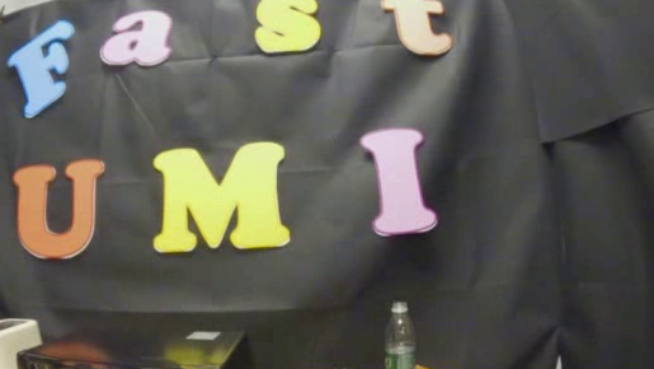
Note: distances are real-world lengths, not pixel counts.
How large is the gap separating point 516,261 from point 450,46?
711mm

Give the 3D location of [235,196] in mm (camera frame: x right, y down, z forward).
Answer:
(-234, 34, 1030)

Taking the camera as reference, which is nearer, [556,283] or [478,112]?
[556,283]

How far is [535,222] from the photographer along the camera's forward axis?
96.8 cm

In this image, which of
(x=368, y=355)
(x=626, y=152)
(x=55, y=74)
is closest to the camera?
(x=626, y=152)

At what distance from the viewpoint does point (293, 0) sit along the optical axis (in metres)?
1.157

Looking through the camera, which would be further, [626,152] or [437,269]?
[437,269]

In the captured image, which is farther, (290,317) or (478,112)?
(478,112)

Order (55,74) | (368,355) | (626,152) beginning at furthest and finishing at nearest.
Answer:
(55,74) > (368,355) > (626,152)

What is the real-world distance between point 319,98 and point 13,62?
106.7 centimetres

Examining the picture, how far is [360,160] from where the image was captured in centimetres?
105.1

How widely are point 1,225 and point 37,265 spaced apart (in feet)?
0.648

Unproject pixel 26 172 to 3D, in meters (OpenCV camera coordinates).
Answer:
(-0.895, -0.064, 0.979)

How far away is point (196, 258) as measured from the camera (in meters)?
0.981

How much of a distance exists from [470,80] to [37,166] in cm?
129.0

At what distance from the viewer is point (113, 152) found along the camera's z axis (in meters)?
1.023

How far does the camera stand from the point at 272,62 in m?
1.116

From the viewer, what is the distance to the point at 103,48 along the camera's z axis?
107.2 cm

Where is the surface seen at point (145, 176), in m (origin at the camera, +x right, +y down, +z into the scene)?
(-0.485, -0.032, 1.021)

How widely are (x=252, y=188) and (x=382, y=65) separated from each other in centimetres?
53.1

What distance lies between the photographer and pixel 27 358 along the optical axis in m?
0.433

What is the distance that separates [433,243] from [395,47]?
0.631m

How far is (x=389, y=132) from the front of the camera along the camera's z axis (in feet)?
3.479
